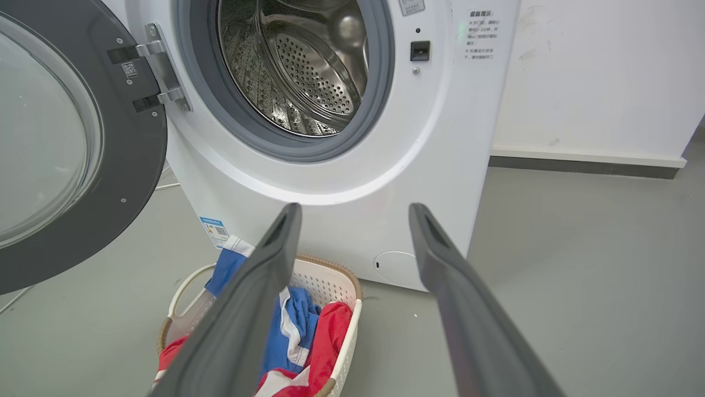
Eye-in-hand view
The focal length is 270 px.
Measured from the camera, the spot at <236, 348> is 6.1 centimeters away.
Looking at the spot at <407, 135> and the spot at <291, 187>, the one further back is the spot at <291, 187>.
The distance from the camera to the spot at <459, 161> is 37.2 centimeters.
Of the two, the spot at <599, 70> and the spot at <459, 262>, the farther is the spot at <599, 70>.
From the viewpoint of this photo, the spot at <58, 83> is 35.3 centimeters away.
